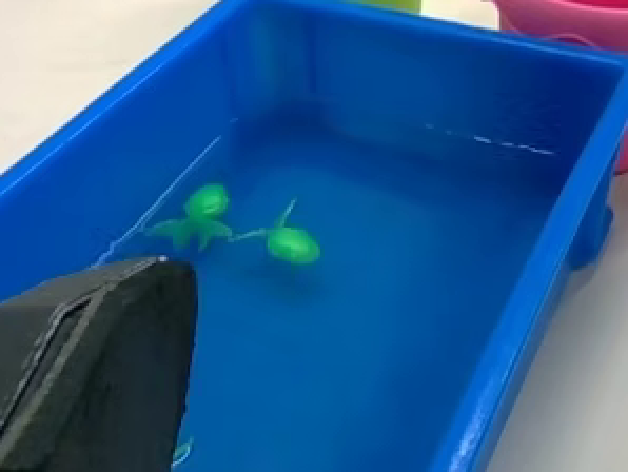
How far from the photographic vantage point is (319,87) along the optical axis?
405 millimetres

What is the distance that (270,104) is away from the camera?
0.412 meters

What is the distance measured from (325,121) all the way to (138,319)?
0.339m

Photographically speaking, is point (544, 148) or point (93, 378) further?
point (544, 148)

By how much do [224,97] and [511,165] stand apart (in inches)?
5.24

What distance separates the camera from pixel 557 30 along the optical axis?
350mm

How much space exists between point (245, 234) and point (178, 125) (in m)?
0.055

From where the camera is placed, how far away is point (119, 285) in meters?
0.079

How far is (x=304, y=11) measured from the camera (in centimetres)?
38.6

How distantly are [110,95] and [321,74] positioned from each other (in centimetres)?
10.9

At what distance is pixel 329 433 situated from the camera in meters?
0.262

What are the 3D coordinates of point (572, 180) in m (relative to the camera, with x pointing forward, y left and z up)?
(0.272, -0.087, 0.019)

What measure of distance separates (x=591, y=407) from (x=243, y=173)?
190 mm

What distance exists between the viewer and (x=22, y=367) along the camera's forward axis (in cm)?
6.6

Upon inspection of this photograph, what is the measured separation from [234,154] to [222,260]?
0.070 m

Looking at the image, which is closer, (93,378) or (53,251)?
(93,378)

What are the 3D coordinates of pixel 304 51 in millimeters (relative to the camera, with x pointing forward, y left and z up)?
(398, 4, 85)

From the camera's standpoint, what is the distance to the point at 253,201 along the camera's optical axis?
0.366 meters

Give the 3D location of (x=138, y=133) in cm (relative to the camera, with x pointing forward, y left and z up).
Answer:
(33.9, 6.8, 3.9)

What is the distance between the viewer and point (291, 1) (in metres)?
0.386
